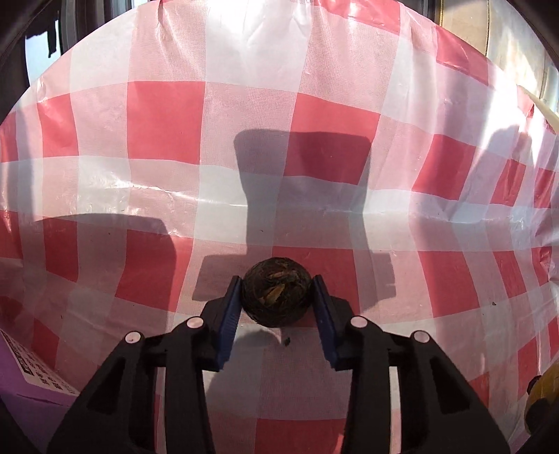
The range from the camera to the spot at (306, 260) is 14 centimetres.
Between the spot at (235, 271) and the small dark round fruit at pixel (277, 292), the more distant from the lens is the spot at (235, 271).
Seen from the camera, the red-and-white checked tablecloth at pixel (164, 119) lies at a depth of 11 centimetres.
